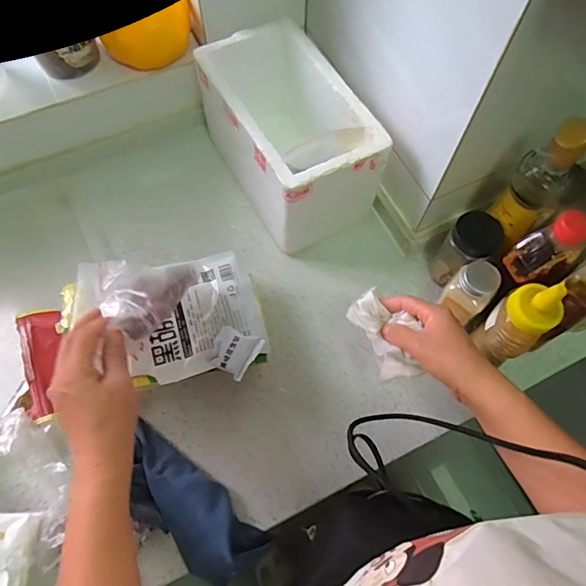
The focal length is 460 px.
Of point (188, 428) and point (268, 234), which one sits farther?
point (268, 234)

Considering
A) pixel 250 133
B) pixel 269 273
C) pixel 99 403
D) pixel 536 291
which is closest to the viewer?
pixel 99 403

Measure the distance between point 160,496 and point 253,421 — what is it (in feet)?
0.43

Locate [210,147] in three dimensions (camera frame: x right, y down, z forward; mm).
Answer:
(-128, -227, 715)

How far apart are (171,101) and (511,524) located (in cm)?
67.1

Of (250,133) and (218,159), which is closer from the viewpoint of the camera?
(250,133)

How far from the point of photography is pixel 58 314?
55.0cm

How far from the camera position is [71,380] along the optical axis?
14.40 inches

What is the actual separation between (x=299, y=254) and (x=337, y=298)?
0.271 ft

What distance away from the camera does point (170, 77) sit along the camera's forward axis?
675mm

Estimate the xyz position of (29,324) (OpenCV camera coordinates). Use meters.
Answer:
(-0.306, 0.037, 0.533)

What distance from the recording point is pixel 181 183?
0.71 metres

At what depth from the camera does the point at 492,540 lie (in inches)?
9.66

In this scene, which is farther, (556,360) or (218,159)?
(218,159)

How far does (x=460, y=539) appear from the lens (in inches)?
10.35

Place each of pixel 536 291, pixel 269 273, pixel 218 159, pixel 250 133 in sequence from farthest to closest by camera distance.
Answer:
1. pixel 218 159
2. pixel 269 273
3. pixel 250 133
4. pixel 536 291

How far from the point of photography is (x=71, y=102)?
25.88 inches

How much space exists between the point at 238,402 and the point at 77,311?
21.6cm

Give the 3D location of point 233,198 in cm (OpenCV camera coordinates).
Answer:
(-9.0, -14.2, 69.5)

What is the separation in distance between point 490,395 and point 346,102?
382mm

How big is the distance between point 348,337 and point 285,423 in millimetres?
140

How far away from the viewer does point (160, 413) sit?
0.56 m

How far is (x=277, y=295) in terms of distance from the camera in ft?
2.07
